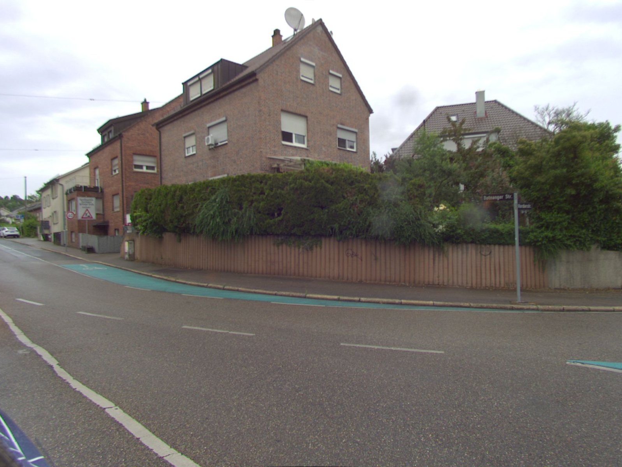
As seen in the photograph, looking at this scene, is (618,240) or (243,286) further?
(618,240)

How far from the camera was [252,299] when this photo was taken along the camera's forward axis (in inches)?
436

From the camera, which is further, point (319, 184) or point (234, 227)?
point (234, 227)

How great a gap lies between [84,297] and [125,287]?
260cm

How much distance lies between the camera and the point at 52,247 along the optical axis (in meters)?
37.8

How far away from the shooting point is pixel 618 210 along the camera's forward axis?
48.6ft

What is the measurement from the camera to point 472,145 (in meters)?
27.6

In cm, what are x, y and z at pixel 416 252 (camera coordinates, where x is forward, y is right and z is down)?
(1426, 389, 68)

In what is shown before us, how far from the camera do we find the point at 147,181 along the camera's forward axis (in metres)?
30.4

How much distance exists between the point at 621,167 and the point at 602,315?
25.7 feet

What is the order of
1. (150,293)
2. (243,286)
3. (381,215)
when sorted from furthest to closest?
(381,215)
(243,286)
(150,293)

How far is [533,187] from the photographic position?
13683mm

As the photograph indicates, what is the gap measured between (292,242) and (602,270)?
11970mm

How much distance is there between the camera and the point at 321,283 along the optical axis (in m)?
14.0

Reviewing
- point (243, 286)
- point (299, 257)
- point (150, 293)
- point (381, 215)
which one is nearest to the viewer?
point (150, 293)

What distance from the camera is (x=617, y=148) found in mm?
14649

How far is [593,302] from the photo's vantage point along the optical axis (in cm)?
1088

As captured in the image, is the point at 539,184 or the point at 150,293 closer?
the point at 150,293

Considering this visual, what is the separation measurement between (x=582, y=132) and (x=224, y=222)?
13.1 metres

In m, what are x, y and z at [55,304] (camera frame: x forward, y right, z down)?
(9.26, -6.10, 1.64)

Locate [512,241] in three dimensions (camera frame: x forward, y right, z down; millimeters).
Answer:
(14192, 7370, 272)

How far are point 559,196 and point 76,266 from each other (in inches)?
881

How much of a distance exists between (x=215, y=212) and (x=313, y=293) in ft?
20.3
